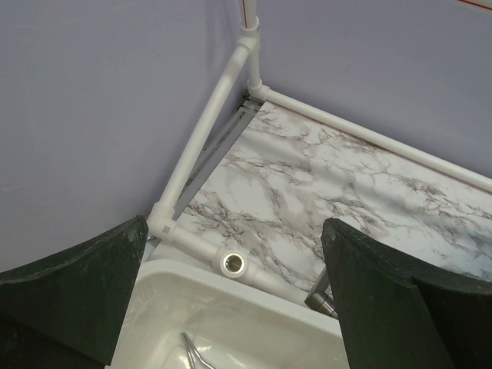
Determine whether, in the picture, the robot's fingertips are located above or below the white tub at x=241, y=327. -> above
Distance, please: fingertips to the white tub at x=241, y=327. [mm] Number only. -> 228
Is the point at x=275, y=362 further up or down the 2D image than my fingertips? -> down
